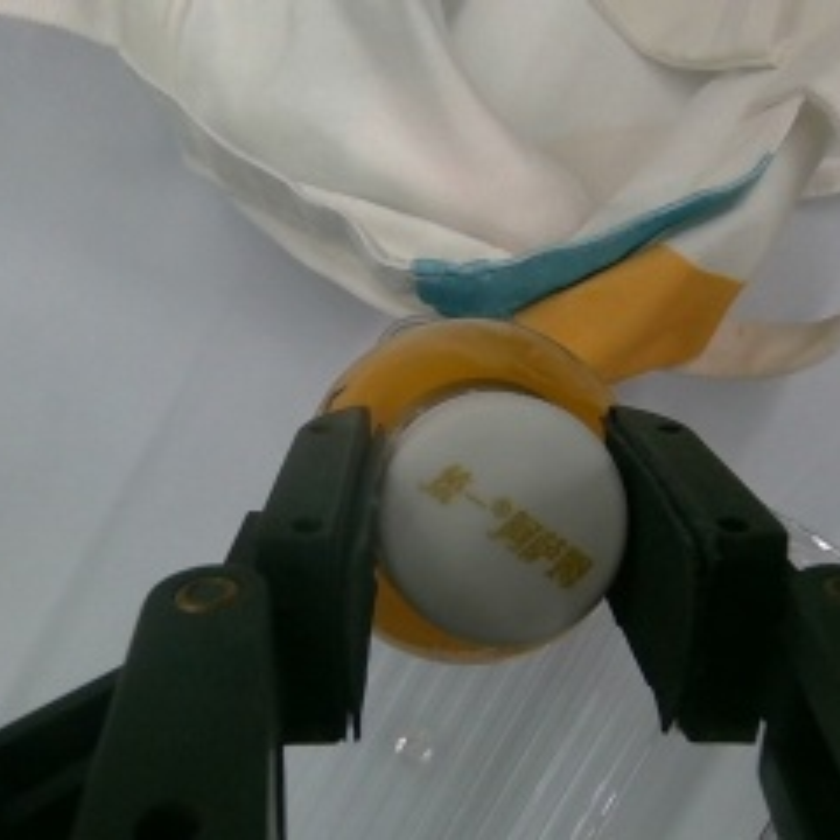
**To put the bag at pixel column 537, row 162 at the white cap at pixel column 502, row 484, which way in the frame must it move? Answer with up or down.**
down

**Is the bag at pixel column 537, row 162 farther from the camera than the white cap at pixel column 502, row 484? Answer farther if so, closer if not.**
farther

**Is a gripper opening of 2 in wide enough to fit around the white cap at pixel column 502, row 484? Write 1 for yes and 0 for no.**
1

